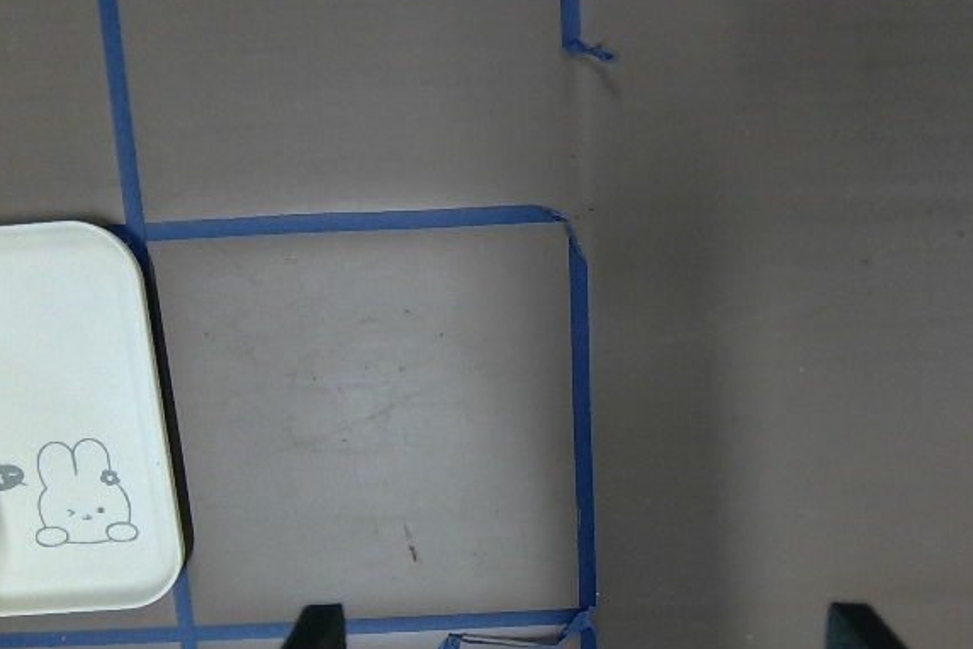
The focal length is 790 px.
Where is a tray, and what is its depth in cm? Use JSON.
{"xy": [89, 352], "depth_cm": 43.6}
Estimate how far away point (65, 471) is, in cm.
44.8
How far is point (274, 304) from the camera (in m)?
0.433
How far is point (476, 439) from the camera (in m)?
0.450
